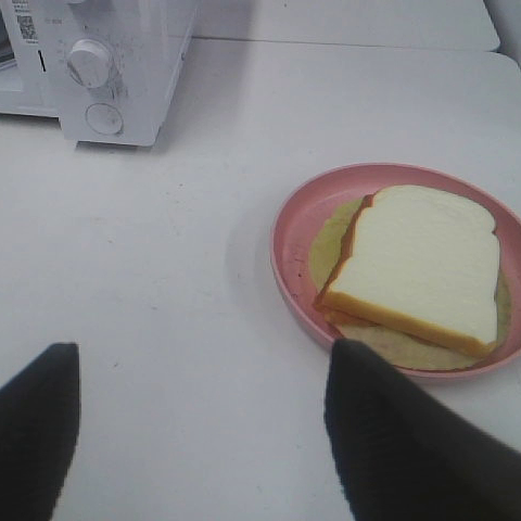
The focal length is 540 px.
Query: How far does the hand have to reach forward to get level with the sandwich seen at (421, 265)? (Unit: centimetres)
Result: 25.3
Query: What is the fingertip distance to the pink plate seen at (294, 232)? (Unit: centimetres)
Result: 36.1
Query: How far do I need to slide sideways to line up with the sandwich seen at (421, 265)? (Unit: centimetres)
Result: right: 16.3
